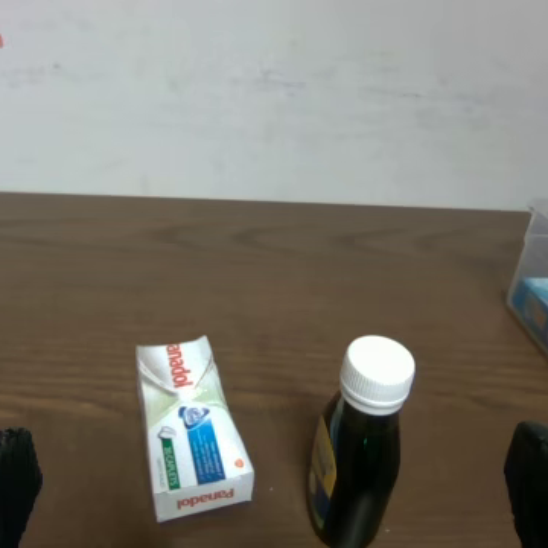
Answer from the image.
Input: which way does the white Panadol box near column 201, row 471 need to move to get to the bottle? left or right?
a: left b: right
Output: b
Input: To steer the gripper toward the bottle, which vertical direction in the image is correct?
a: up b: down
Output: b
